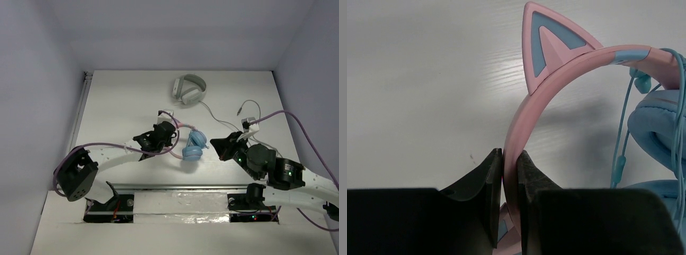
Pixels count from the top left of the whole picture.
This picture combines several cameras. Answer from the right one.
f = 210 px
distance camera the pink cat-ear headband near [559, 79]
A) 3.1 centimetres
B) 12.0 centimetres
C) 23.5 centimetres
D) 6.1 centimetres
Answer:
B
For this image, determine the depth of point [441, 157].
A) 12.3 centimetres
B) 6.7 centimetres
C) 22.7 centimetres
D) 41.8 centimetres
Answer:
C
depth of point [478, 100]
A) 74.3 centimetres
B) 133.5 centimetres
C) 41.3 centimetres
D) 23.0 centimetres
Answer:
D
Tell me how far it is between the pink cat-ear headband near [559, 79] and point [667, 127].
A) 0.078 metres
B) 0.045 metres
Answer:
A
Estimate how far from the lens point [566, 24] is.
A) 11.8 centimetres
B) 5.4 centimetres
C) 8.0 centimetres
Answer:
A
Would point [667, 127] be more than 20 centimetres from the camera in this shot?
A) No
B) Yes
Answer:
A
